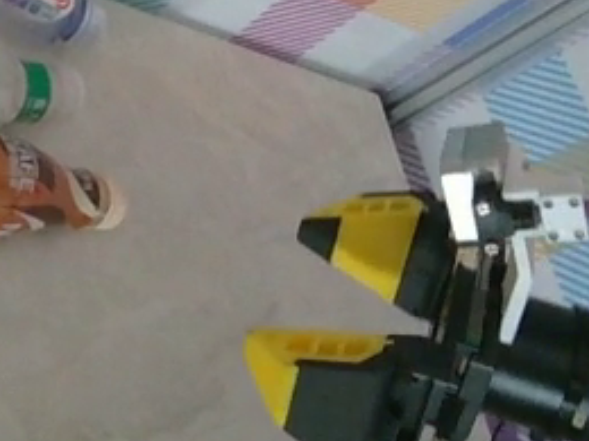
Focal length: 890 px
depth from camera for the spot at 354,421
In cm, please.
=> I'd estimate 36.5 cm.
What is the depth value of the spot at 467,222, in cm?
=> 37.4 cm.
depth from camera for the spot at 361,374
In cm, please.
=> 35.6 cm from the camera.
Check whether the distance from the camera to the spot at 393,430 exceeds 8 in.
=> yes
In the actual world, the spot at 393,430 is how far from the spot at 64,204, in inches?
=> They're about 9.2 in apart.
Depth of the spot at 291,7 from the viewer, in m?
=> It's roughly 0.774 m from the lens.
